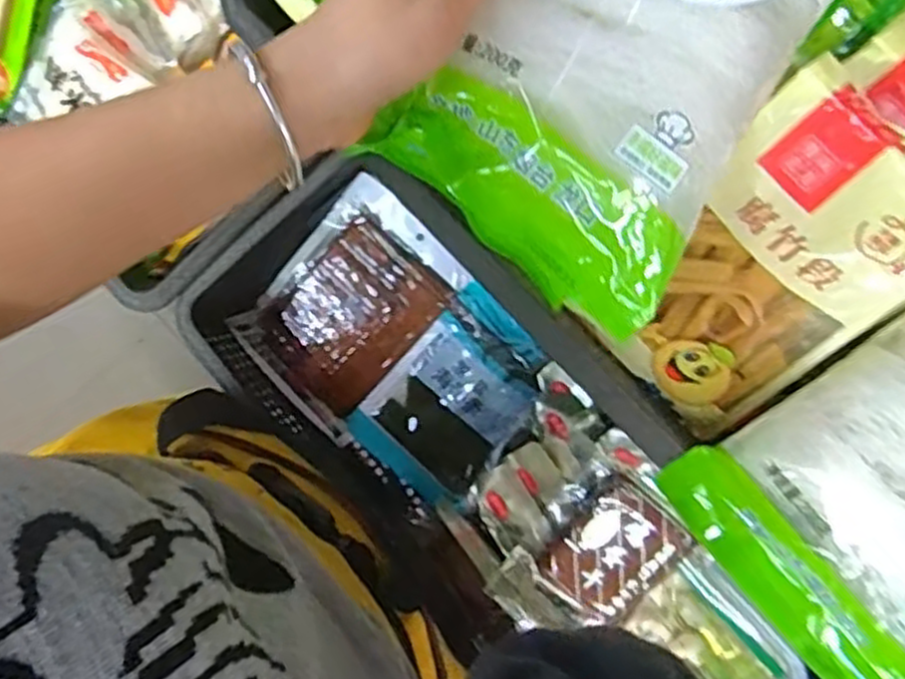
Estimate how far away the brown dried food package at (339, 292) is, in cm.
71.8
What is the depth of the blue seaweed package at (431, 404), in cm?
69.6
